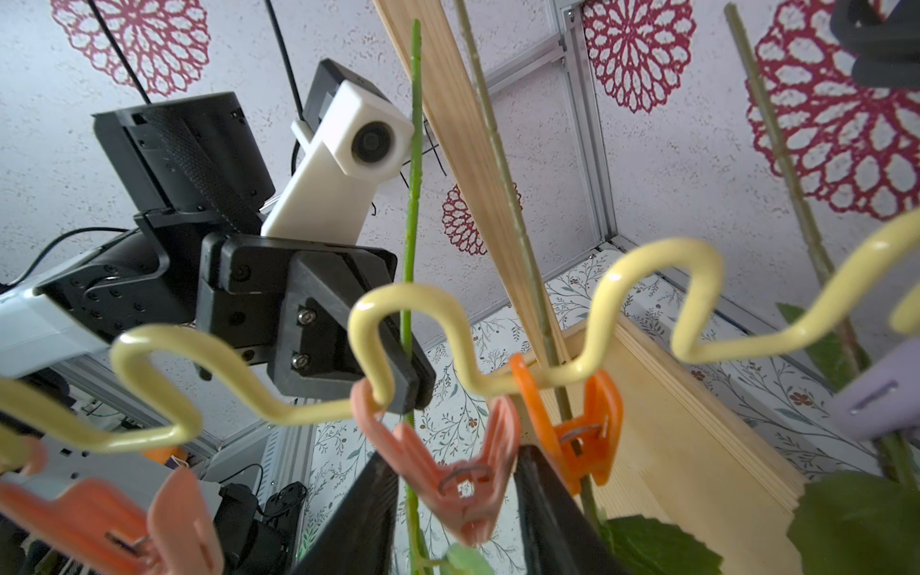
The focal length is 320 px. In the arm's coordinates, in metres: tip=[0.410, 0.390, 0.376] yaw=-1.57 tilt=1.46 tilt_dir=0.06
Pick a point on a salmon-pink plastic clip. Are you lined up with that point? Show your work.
Salmon-pink plastic clip: pixel (400, 452)
Spot straight below the gripper: (458, 465)
Error right in the image: about -0.006 m
Error up in the image: about -0.006 m, after correcting for the viewing angle (in raw pixels, the point is above the landing spot)
Image right, in the arm's axes = (cos(yaw), sin(yaw)) = (cos(-1.57), sin(-1.57)) = (0.001, -1.000)
Image up, in the arm's axes = (-sin(yaw), cos(yaw)) = (1.000, 0.001)
Move = error right * image right + error up * image up = -0.006 * (0.001, -1.000) + (-0.006) * (1.000, 0.001) = (-0.006, 0.006) m
Target = tip + move = (0.410, 0.390) + (-0.006, 0.006) = (0.404, 0.396) m
Distance to move = sqrt((-0.006)^2 + 0.006^2) = 0.008 m
Lined up (within 0.02 m)? 0.008 < 0.02, so yes
